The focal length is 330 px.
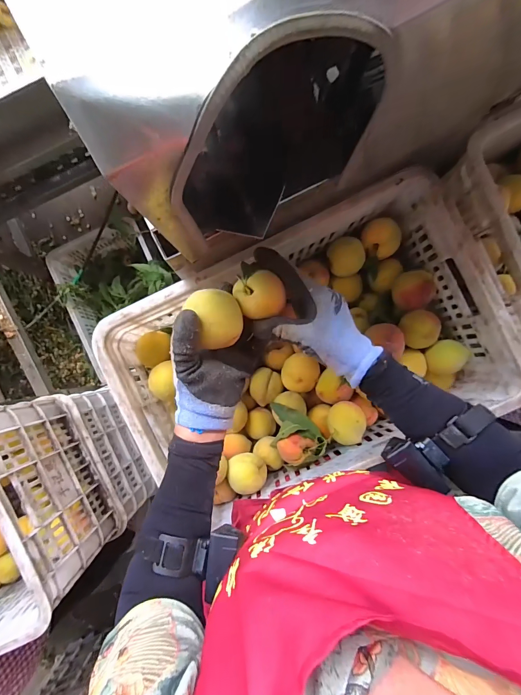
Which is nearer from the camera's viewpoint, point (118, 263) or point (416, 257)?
point (416, 257)

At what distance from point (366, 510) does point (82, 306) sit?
129.7cm

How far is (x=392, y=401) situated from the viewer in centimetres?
36.8

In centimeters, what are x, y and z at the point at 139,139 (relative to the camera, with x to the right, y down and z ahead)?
(-6.6, -11.2, 18.2)

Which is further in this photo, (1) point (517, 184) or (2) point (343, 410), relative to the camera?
(1) point (517, 184)

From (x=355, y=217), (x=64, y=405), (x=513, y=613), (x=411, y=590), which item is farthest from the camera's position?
(x=64, y=405)

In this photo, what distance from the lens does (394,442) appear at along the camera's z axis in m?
0.357

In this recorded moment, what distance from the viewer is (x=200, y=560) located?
0.327 metres

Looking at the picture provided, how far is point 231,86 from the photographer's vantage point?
0.181 metres

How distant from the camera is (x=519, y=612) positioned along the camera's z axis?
6.62 inches

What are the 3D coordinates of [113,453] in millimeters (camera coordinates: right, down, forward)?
(-368, 268, 789)

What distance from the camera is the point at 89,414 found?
0.778m

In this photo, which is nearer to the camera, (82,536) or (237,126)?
(237,126)

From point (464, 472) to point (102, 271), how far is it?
4.530ft

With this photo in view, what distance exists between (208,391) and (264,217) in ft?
0.687

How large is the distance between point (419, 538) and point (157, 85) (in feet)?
1.040

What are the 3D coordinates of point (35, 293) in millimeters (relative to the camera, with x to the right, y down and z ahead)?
(-976, -230, 1399)

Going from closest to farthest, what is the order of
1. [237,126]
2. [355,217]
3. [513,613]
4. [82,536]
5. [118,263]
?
[513,613] → [237,126] → [355,217] → [82,536] → [118,263]

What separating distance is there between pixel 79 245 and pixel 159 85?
1301 mm

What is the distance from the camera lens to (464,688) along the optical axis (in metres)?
0.151

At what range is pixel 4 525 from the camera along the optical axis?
0.432 m

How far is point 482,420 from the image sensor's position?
0.344 m

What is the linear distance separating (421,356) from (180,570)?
18.64 inches
